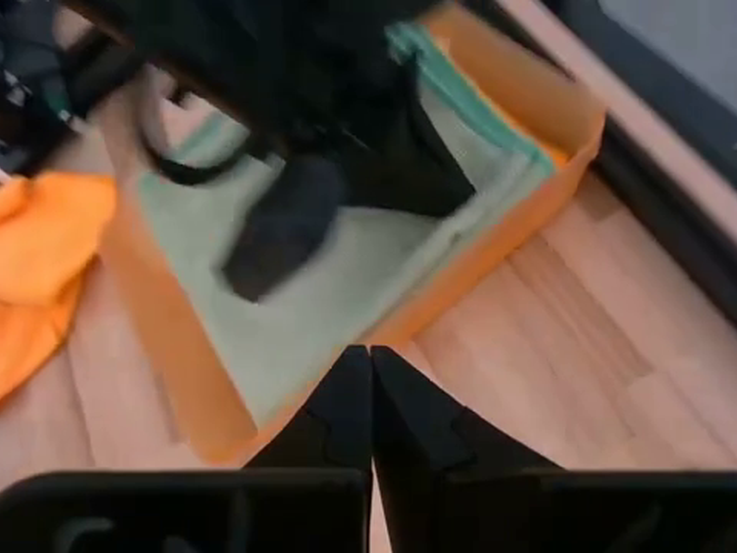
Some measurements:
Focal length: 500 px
Question: Checking: how far is pixel (447, 426) from my camera right now (metres)? Just the number.
Answer: 0.071

Question: Checking: how far is pixel (551, 208) from my camera right now (metres)? Just the number.
Answer: 0.272

Question: Checking: how far is pixel (487, 487) from my camera right now (metres)? Just the number.
Answer: 0.050

Question: Checking: how far is pixel (77, 135) from my camera right now (metres)? Just the number.
Answer: 0.458

Question: Checking: how far is pixel (82, 360) from my camera right now (metres)? Just the number.
Answer: 0.395

Question: Checking: how far is pixel (581, 51) from my camera right now (metres)? Just the number.
Answer: 0.289

Question: How far is pixel (191, 194) from where the picture was taken (metres)? Just the number.
Answer: 0.307

